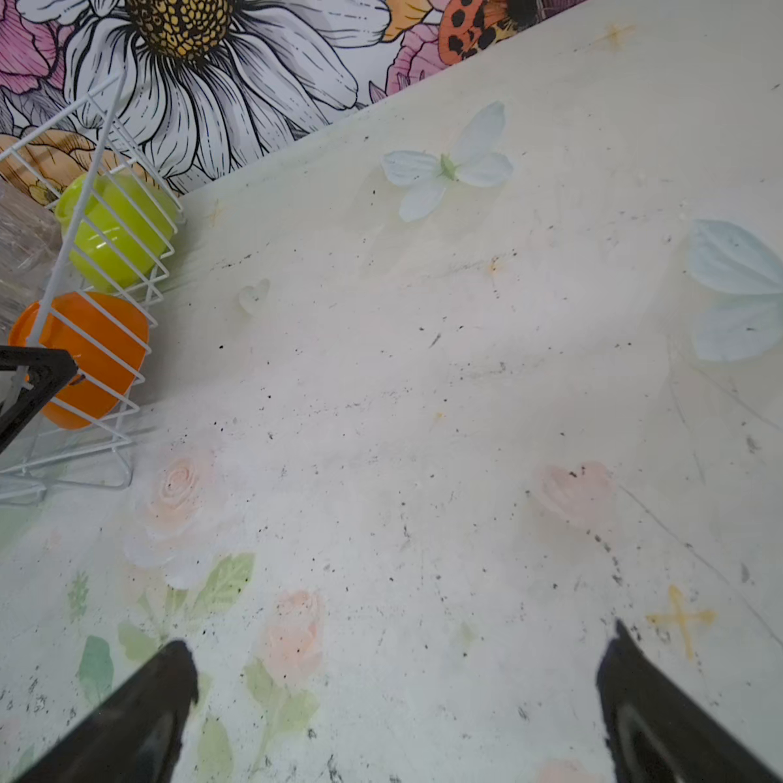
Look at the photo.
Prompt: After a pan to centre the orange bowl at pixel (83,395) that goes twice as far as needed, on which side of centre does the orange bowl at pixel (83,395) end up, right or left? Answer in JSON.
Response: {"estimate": "right"}

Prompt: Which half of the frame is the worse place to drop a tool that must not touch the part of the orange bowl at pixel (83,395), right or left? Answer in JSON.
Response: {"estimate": "left"}

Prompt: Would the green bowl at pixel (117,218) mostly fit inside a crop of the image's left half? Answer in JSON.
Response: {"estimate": "yes"}

